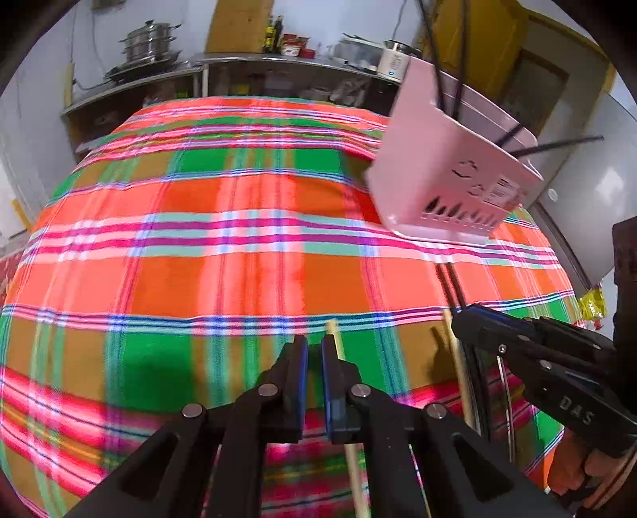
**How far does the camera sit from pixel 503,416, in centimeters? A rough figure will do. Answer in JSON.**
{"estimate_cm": 12}

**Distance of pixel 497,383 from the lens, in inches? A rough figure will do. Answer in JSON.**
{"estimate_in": 5}

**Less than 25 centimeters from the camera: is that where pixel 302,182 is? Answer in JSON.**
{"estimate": true}

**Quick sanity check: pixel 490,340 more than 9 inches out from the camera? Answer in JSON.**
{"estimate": false}

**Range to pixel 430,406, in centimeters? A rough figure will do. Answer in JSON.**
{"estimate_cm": 7}

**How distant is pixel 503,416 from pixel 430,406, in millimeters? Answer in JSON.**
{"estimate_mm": 137}

